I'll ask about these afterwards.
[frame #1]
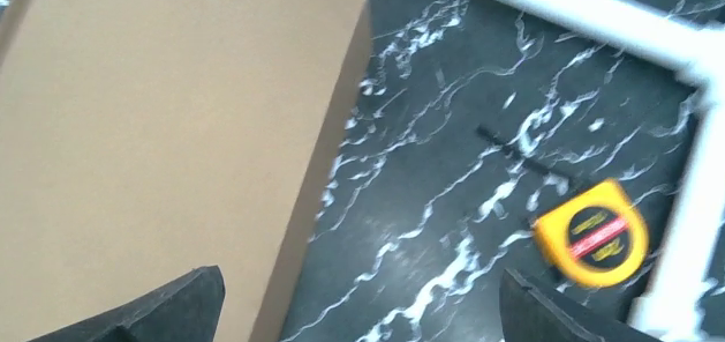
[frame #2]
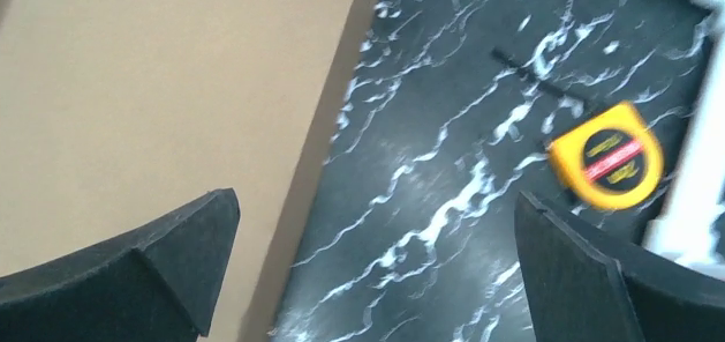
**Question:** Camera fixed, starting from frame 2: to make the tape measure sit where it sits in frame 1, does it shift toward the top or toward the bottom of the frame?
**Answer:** toward the bottom

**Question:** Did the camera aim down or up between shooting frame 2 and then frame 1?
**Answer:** up

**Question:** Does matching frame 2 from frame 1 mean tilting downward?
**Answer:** yes

